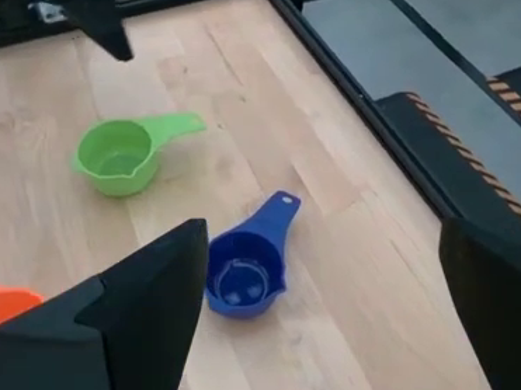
Along the approach axis, how far is the dark blue cup located at <246, 265> ahead of the jaws? No need to be exact. -> 269 mm
Which side would I find the dark blue cup located at <246, 265> on relative to my fingers, left or right? -> Left
